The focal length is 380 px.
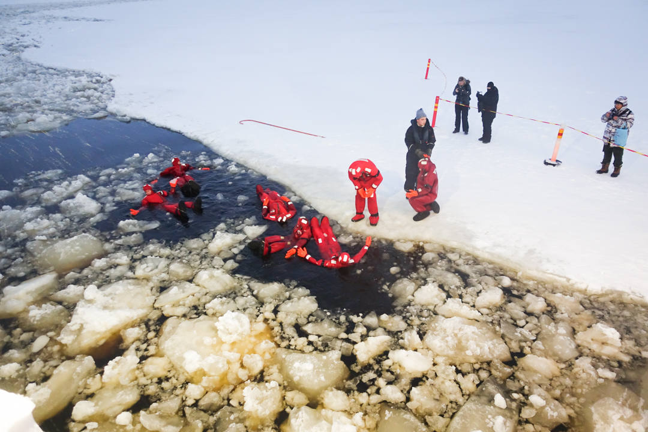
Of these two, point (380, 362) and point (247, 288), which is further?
point (247, 288)

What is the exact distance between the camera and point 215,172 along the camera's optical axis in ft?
26.3

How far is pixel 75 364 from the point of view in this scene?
3916mm

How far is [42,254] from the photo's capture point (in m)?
5.49

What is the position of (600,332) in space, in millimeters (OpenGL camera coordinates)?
(2998, -1264, -4090)

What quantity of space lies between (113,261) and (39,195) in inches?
120

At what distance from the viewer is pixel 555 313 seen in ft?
14.4

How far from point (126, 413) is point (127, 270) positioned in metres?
2.25

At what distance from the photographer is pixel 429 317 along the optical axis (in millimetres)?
4434

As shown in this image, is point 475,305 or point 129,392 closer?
point 129,392

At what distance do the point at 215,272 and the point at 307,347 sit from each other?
69.3 inches

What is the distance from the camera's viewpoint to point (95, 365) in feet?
12.9

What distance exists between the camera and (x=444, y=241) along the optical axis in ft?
18.5

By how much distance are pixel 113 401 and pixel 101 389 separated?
23 centimetres

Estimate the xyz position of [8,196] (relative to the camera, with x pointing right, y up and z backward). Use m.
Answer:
(-5.94, 0.37, -7.10)

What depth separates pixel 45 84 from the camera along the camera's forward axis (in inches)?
548

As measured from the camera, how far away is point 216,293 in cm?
484

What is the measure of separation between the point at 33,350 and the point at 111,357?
2.86ft

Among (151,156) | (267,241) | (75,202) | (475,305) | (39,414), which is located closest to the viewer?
(39,414)

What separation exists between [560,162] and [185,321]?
766cm

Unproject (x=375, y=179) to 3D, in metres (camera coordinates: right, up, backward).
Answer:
(0.77, 0.54, -5.62)

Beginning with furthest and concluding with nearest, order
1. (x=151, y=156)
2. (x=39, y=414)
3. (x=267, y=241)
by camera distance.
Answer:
(x=151, y=156), (x=267, y=241), (x=39, y=414)
